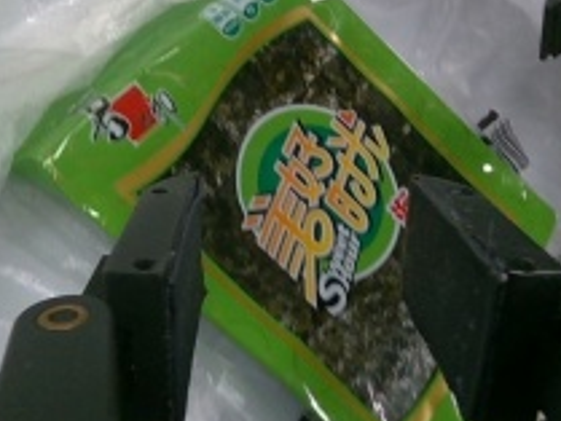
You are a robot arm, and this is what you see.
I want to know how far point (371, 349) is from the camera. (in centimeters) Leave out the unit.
15.1
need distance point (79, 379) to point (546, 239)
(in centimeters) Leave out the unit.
16.8
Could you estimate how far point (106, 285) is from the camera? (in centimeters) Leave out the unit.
7.5
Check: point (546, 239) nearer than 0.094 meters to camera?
no
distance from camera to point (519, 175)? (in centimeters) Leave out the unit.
21.4
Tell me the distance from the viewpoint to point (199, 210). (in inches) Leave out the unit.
3.9
